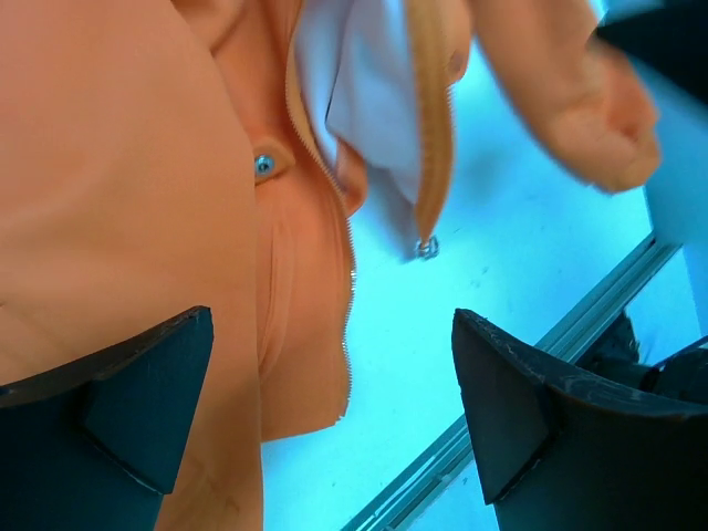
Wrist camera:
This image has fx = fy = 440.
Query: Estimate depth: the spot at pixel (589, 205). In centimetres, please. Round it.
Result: 51 cm
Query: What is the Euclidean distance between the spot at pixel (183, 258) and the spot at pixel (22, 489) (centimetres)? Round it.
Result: 17 cm
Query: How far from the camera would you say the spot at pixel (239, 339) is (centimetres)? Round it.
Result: 26 cm
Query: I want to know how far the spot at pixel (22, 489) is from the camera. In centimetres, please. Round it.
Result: 7 cm
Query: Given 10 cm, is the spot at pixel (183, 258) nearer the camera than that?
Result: no
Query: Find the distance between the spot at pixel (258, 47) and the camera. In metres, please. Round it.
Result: 0.26 m
